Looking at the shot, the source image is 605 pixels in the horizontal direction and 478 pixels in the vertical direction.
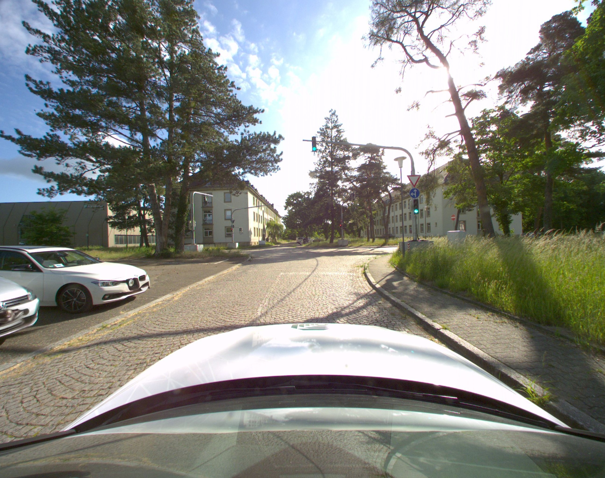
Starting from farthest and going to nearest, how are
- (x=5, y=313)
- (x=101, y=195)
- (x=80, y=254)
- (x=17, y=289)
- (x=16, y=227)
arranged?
(x=16, y=227), (x=101, y=195), (x=80, y=254), (x=17, y=289), (x=5, y=313)

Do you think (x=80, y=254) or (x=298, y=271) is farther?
(x=298, y=271)

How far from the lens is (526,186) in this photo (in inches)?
828

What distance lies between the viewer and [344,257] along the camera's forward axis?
1727 centimetres

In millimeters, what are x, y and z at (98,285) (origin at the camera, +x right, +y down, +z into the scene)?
(-4705, 1063, 5125)

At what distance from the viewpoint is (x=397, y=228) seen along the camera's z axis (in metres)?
70.2

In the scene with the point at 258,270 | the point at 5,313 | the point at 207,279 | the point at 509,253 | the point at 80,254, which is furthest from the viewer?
the point at 258,270

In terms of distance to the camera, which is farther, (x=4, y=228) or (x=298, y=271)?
(x=4, y=228)

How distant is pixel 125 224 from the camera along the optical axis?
3719 cm

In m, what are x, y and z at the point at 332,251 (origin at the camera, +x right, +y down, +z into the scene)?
(2.67, 1.48, 23.82)

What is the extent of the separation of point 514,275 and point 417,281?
265cm

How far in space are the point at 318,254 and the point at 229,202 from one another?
3186 cm

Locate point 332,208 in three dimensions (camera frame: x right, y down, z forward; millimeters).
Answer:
(4724, -5267, 41528)

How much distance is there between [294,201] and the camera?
55364mm

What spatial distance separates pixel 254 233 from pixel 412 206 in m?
41.2

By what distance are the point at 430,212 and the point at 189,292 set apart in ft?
180

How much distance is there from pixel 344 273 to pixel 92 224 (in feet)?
189

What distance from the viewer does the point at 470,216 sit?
4673 centimetres

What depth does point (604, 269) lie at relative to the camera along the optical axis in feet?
11.0

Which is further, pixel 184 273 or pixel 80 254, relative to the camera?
pixel 184 273

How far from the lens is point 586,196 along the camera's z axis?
67090mm

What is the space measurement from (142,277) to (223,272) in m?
5.13

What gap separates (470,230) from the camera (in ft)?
153
